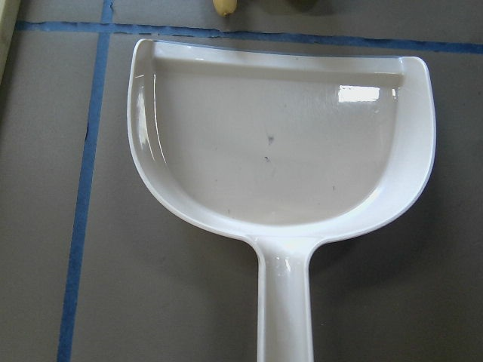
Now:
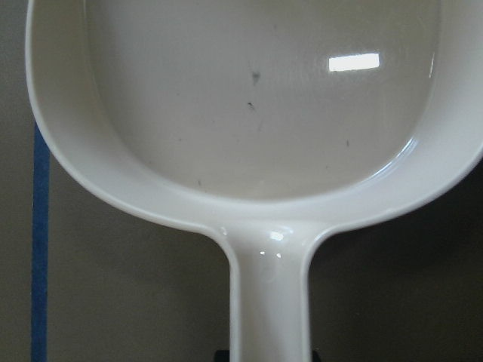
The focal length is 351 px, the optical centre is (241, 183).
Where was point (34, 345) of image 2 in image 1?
[63, 347]
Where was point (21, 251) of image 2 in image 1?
[60, 268]
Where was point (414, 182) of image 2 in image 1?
[359, 223]
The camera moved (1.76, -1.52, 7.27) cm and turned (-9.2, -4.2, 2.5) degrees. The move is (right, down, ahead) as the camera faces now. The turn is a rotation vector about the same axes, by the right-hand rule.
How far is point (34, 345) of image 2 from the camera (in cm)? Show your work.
In image 1: (63, 347)
Lens distortion: small
Without the rotation = (63, 347) rotated by (9.2, 4.2, -2.5) degrees = (109, 285)
Disparity in x = 109 - 34 = 75 px
Pixels from centre = 109 - 241 = -132 px
Depth = (focal length · move right - pixels from centre · move ahead) / disparity = (351 · 1.76 - (-132) · 7.27) / 75 = (617.76 - (-959.64)) / 75 = 1577.4 / 75 = 21.0 cm
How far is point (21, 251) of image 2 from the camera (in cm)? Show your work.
In image 1: (60, 268)
Lens distortion: small
Without the rotation = (60, 268) rotated by (9.2, 4.2, -2.5) degrees = (98, 215)
Disparity in x = 98 - 21 = 77 px
Pixels from centre = 98 - 241 = -143 px
Depth = (focal length · move right - pixels from centre · move ahead) / disparity = (351 · 1.76 - (-143) · 7.27) / 77 = (617.76 - (-1039.61)) / 77 = 1657.37 / 77 = 21.5 cm
